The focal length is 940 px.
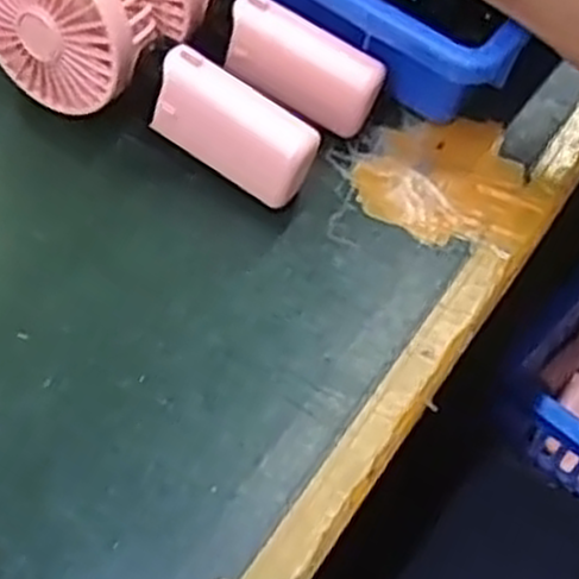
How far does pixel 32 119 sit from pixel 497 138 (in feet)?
0.788

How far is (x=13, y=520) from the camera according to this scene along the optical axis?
37.0 cm

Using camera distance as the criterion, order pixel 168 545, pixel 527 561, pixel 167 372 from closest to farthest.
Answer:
pixel 168 545, pixel 167 372, pixel 527 561

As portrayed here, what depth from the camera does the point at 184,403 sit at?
40.1 cm

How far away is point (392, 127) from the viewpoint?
498mm

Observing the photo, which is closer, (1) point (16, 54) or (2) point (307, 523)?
(2) point (307, 523)

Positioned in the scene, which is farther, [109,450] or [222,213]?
[222,213]

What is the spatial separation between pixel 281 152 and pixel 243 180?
1.17 inches

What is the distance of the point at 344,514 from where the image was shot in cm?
38.3

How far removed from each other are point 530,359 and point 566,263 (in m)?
0.100

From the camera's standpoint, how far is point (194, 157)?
0.456 metres

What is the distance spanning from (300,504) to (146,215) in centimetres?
16.1

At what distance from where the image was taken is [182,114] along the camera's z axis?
437 mm

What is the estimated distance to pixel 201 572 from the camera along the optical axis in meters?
0.365

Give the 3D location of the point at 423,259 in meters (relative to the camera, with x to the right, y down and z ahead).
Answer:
(0.064, -0.014, 0.450)

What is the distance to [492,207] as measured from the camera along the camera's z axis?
1.527 ft

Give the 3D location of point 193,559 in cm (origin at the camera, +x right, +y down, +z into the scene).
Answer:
(-3.7, 10.4, 36.8)

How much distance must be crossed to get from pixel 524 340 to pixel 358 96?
443mm

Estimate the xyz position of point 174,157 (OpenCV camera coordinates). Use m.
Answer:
(-0.058, -0.066, 0.470)

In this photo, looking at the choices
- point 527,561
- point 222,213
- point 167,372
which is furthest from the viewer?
point 527,561

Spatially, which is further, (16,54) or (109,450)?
(16,54)

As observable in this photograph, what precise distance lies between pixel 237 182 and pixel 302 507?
0.159 meters

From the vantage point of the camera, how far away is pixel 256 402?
40.3 centimetres
